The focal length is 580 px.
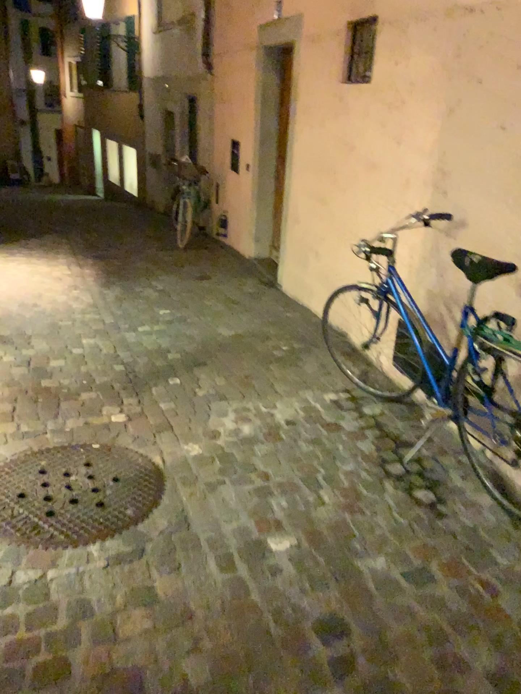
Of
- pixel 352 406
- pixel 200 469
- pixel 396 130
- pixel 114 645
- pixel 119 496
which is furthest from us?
pixel 396 130

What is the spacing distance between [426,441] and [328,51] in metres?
2.94

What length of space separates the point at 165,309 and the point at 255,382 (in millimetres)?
1504

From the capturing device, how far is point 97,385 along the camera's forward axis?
3176 millimetres

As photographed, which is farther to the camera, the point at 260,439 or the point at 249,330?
the point at 249,330

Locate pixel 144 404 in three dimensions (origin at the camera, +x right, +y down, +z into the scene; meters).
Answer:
(-0.60, 0.34, 3.00)

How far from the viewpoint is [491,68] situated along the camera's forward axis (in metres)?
2.40

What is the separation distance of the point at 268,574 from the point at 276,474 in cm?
59

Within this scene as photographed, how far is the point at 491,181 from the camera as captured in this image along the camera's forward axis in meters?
2.45

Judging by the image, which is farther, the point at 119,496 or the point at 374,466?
the point at 374,466

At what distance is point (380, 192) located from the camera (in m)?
3.50

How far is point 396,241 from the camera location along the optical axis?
286cm

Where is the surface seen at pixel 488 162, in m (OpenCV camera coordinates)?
(0.98, -0.75, 2.46)

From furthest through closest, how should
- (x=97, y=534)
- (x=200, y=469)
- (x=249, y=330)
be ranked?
1. (x=249, y=330)
2. (x=200, y=469)
3. (x=97, y=534)

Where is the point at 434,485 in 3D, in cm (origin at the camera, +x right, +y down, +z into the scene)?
(71, 59, 235)

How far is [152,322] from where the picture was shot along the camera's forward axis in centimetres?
426

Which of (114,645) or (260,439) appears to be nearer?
(114,645)

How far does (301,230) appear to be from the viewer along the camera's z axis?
475cm

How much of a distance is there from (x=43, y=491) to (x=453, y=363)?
5.89 feet

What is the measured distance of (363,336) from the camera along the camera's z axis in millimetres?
3432

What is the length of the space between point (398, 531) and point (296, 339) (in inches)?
82.2

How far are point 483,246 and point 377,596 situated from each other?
1531mm

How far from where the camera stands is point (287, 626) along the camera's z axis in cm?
163
